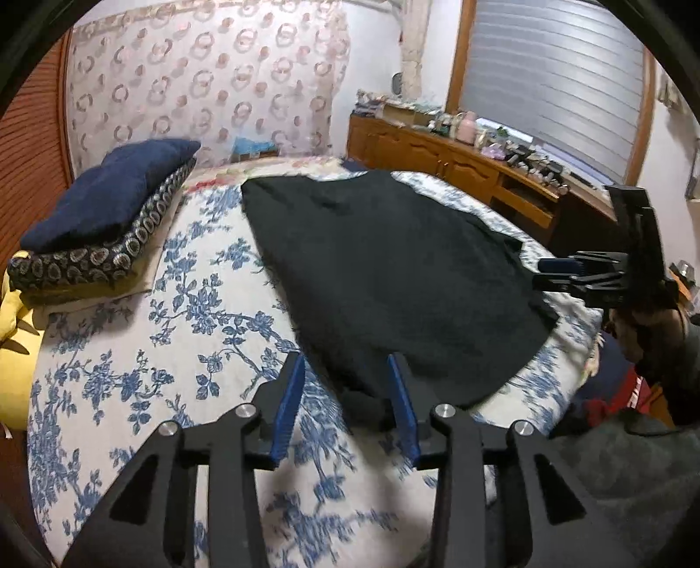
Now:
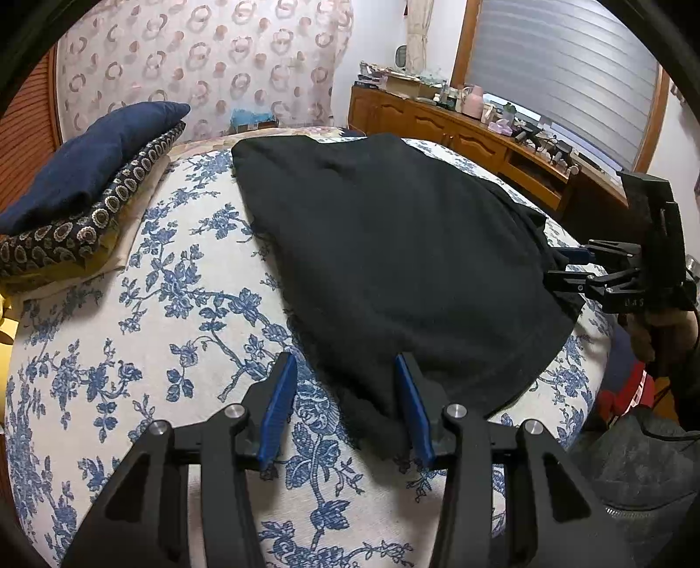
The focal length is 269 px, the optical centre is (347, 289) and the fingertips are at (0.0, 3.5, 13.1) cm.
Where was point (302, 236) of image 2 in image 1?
[305, 269]
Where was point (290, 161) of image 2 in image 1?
[293, 199]
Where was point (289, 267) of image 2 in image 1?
[295, 293]
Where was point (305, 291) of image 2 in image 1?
[309, 312]
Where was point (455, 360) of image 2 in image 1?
[438, 365]
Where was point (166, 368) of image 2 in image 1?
[196, 374]
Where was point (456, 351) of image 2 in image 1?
[440, 357]
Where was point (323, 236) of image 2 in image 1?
[323, 269]
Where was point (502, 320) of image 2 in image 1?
[479, 331]
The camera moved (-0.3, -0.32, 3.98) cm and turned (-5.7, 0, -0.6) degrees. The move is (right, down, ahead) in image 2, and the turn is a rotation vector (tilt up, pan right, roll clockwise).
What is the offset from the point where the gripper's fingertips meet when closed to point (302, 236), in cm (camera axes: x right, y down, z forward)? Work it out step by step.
Match in image 1: (305, 269)
Lens distortion: small
With the camera's turn undone = (305, 269) rotated by (5.7, 0, 0.6) degrees = (305, 241)
Parallax in y = 241 - 236 = 5 px, too small to triangulate
Depth ≈ 17.3 cm
Right of the camera = (x - centre x) × depth / focal length = (302 - 347) × 17.3 / 269 = -2.9 cm
Down from the camera = (y - centre y) × depth / focal length = (236 - 289) × 17.3 / 269 = -3.4 cm
Offset = (right, down, depth) - fingertips = (-2.9, -3.4, 17.3) - (0.0, 3.5, 13.1) = (-2.9, -6.9, 4.2) cm
Would the fingertips close on that exact spot? no
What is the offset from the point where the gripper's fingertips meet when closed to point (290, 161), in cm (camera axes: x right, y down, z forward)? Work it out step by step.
Match in image 1: (293, 199)
Lens distortion: too large to triangulate
Depth ≈ 25.1 cm
Right of the camera ≈ -5.9 cm
Down from the camera ≈ -13.3 cm
Offset = (right, down, depth) - fingertips = (-5.9, -13.3, 25.1) - (0.0, 3.5, 13.1) = (-5.9, -16.8, 12.0) cm
Would the fingertips close on that exact spot? no
